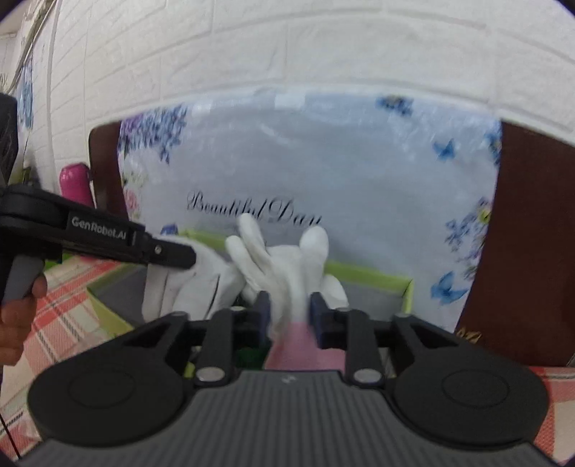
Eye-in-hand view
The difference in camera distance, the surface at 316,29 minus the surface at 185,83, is -0.084 m.
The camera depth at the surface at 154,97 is 0.317 m.
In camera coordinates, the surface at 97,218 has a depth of 0.104 m.
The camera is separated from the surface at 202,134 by 0.274 m.
